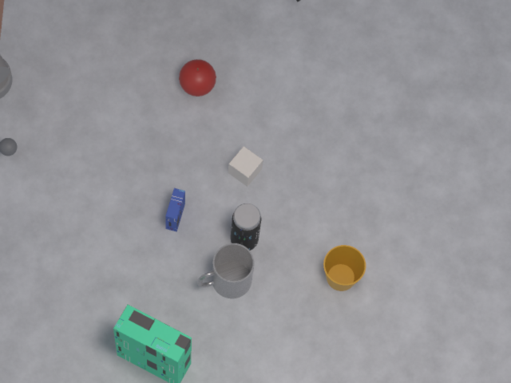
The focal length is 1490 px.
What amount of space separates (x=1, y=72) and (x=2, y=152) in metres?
0.174

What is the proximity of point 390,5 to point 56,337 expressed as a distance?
1093mm

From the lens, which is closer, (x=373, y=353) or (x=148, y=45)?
(x=373, y=353)

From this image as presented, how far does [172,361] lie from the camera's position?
294.1 centimetres

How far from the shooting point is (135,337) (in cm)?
293.6

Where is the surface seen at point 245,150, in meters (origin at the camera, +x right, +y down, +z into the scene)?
(-0.022, -0.090, 3.255)

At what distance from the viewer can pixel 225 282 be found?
3.088 metres

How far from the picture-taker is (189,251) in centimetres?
321.8

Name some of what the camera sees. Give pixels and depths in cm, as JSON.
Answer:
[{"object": "box", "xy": [152, 345], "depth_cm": 293.1}]

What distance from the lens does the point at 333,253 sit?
3.164 meters

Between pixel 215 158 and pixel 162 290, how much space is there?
32.9 centimetres

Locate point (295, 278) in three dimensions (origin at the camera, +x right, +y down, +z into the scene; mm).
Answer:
(87, 188, 3206)

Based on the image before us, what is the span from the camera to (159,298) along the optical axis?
3176mm

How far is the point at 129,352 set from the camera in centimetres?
304.5

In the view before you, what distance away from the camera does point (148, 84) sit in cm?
336.3

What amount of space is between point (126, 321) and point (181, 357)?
130 mm
